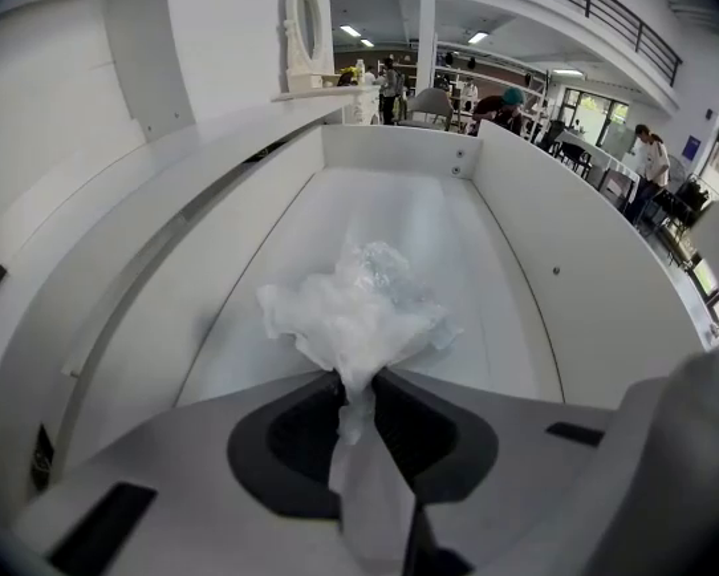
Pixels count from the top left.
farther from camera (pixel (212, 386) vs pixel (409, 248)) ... Pixel (409, 248).
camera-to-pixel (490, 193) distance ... 25 centimeters.
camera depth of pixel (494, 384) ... 12 centimeters.
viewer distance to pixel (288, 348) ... 13 centimeters.
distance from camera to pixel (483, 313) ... 15 centimeters.
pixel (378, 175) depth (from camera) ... 30 centimeters.
